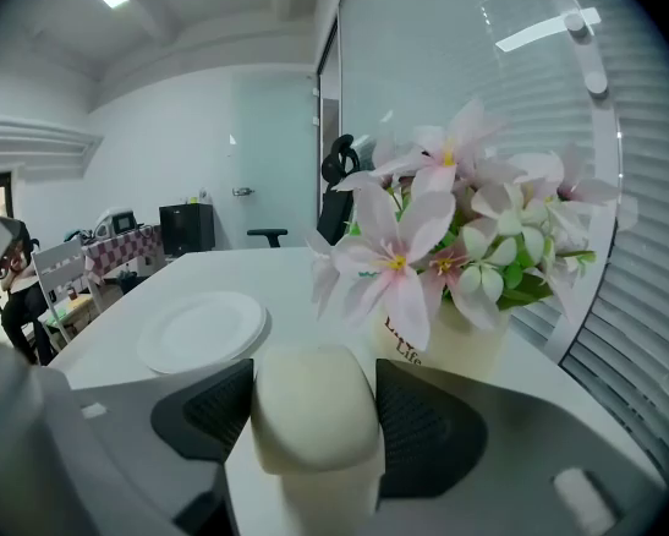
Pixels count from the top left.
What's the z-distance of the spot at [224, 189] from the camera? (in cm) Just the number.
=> 167.4
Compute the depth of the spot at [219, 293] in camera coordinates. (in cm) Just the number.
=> 25.3
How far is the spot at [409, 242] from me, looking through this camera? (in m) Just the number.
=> 0.071
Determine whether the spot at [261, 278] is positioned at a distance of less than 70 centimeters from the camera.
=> Yep
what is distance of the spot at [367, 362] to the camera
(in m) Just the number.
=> 0.160
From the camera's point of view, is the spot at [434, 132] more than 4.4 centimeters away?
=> Yep
